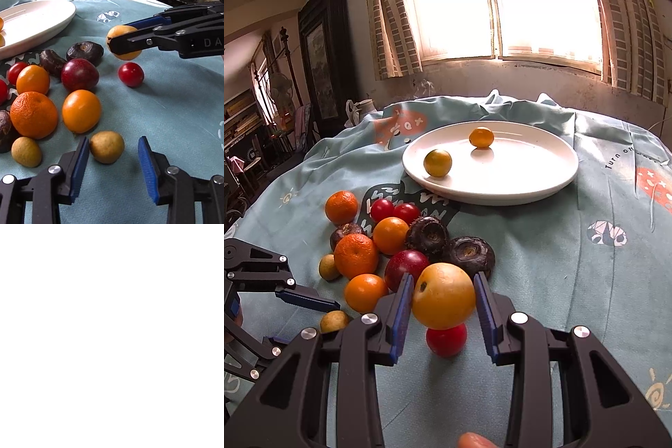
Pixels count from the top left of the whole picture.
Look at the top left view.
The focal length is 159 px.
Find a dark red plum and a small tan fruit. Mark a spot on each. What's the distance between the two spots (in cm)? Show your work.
Dark red plum: pixel (80, 74), depth: about 15.0 cm
Small tan fruit: pixel (107, 146), depth: about 11.5 cm
Offset in the image plane: about 6.6 cm
Depth offset = 15.0 - 11.5 = 3.5 cm
Total distance = sqrt(offset in the image plane^2 + depth offset^2) = sqrt(6.6^2 + 3.5^2) = 7.5 cm
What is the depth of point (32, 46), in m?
0.20
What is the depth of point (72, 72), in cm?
15.0
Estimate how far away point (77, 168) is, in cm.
8.2
